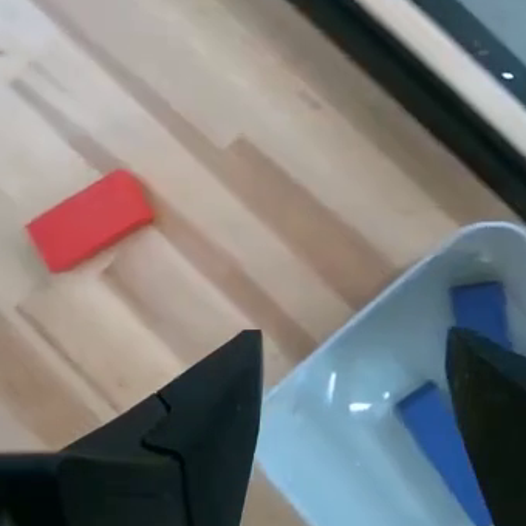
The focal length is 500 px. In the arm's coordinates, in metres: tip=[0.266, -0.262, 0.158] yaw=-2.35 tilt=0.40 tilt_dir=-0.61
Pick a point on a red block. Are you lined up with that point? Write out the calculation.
Red block: at (109, 209)
Where the gripper would land: (353, 307)
Offset right in the image ≈ -0.131 m
Offset up in the image ≈ 0.053 m
Image right, in the arm's axes = (cos(yaw), sin(yaw)) = (cos(-2.35), sin(-2.35)) = (-0.703, -0.711)
Image up, in the arm's axes = (-sin(yaw), cos(yaw)) = (0.711, -0.703)
Move = offset right * image right + offset up * image up = -0.131 * (-0.703, -0.711) + 0.053 * (0.711, -0.703) = (0.130, 0.056) m
Target = tip + move = (0.266, -0.262) + (0.130, 0.056) = (0.396, -0.206) m
Length of the move = sqrt(0.130^2 + 0.056^2) = 0.142 m
Lined up (within 0.02 m)? 0.142 >= 0.02, so no
